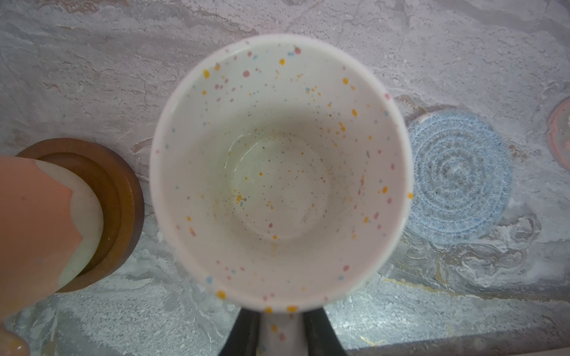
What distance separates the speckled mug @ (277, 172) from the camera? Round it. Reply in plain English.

Roughly 15 cm from the viewpoint.

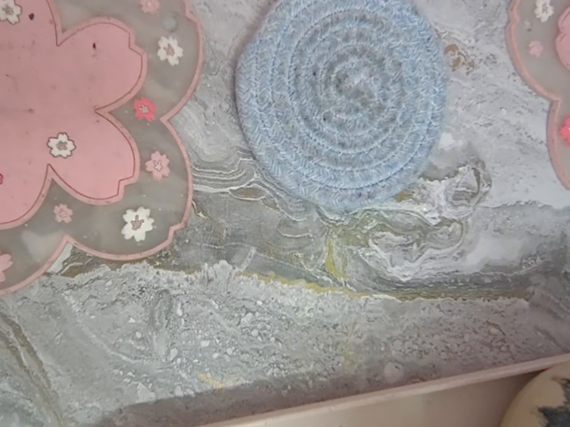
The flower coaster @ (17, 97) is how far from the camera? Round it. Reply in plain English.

20 cm from the camera.

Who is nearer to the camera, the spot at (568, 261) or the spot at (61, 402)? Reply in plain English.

The spot at (61, 402), I think.

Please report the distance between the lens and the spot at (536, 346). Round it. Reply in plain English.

29 cm from the camera.

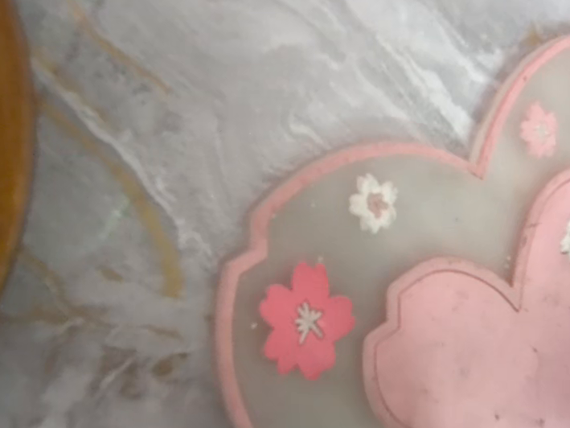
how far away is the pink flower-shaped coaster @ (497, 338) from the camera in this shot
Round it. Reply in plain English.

Maybe 11 cm.

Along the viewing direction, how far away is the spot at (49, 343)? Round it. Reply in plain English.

Depth: 9 cm.

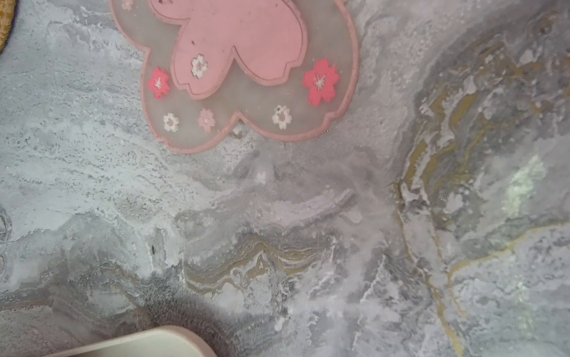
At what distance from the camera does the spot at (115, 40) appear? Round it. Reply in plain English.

The depth is 20 cm.

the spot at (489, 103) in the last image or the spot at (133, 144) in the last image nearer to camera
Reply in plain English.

The spot at (489, 103) in the last image is closer.

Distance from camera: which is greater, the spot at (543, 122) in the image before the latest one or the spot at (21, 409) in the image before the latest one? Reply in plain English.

The spot at (543, 122) in the image before the latest one, by depth.

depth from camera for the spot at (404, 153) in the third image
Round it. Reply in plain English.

Around 10 cm.

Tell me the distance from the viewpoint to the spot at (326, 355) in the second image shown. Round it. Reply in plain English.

It's roughly 25 cm from the lens.

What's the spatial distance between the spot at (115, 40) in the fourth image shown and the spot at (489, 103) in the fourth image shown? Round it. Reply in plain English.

Approximately 20 cm.

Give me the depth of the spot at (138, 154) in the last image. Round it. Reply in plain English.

About 19 cm from the camera.

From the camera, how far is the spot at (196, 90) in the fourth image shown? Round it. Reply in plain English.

It's roughly 18 cm from the lens.

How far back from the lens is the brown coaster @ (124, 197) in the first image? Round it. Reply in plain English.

It's roughly 15 cm from the lens.

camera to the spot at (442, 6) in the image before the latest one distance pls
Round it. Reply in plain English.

10 cm, roughly.

